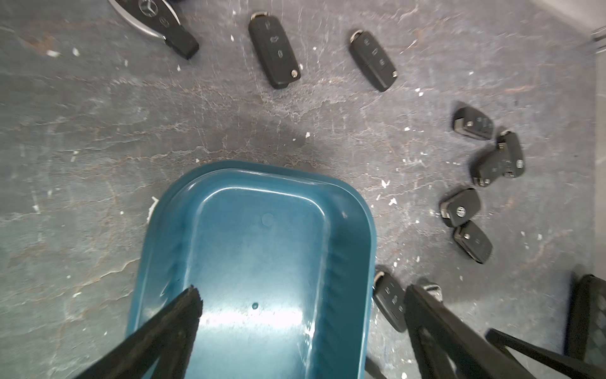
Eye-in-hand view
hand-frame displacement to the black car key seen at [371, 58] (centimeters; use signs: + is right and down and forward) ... (7.7, -9.6, 20.7)
